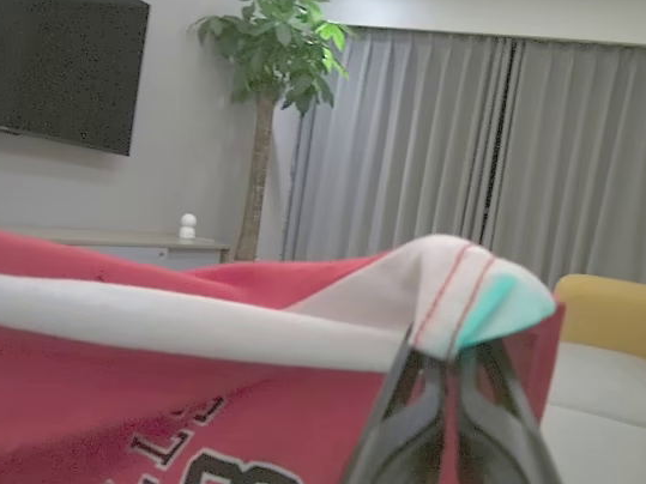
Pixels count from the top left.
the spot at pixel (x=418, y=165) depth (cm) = 392
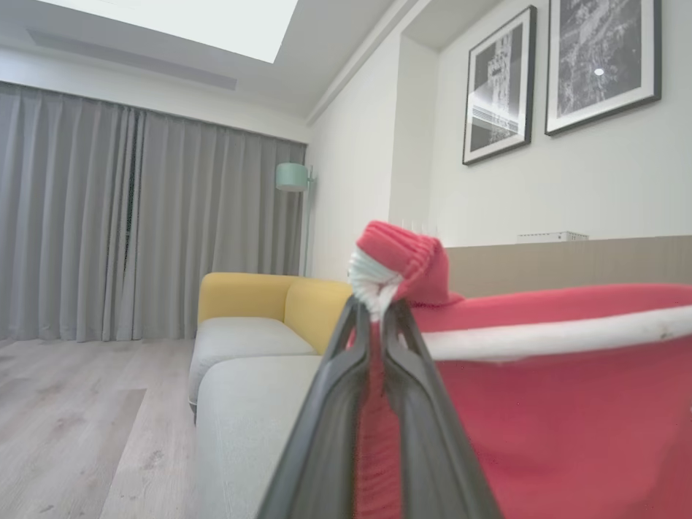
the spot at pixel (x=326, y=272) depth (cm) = 294
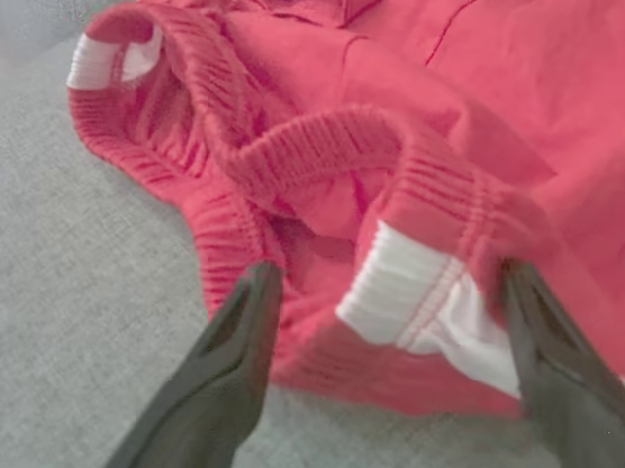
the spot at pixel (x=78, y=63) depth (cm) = 19
